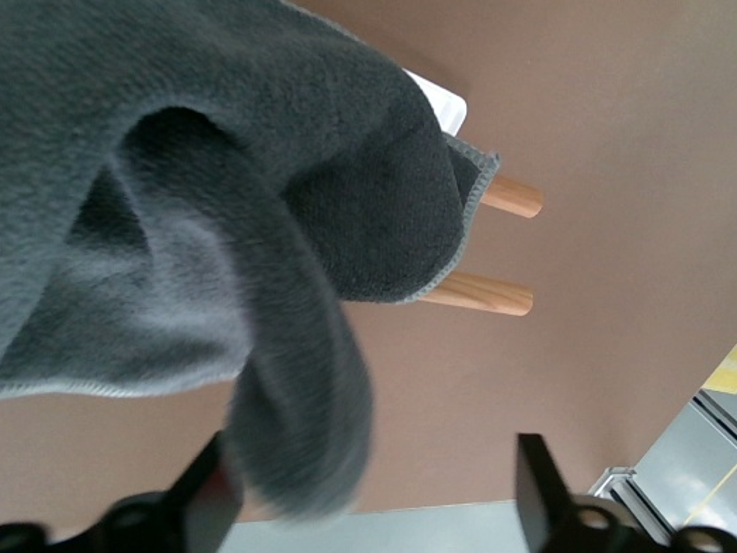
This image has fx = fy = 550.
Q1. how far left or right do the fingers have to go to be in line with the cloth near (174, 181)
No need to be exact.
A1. Left 4 centimetres

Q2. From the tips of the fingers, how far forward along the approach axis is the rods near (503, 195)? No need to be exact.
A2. 9 centimetres

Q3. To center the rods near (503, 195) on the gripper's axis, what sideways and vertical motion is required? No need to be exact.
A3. Right 5 centimetres; up 8 centimetres

